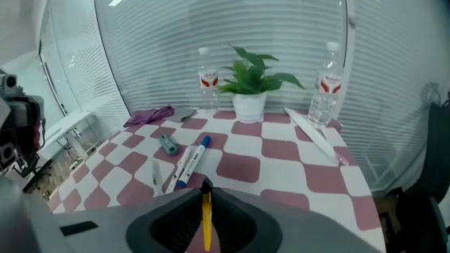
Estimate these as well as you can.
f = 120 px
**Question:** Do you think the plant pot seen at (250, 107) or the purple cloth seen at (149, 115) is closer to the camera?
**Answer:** the plant pot

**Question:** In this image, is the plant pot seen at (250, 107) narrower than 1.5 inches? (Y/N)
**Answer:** N

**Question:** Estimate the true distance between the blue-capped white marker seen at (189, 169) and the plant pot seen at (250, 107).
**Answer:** 8.7 inches

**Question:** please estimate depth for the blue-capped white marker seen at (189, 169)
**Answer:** 9.2 inches

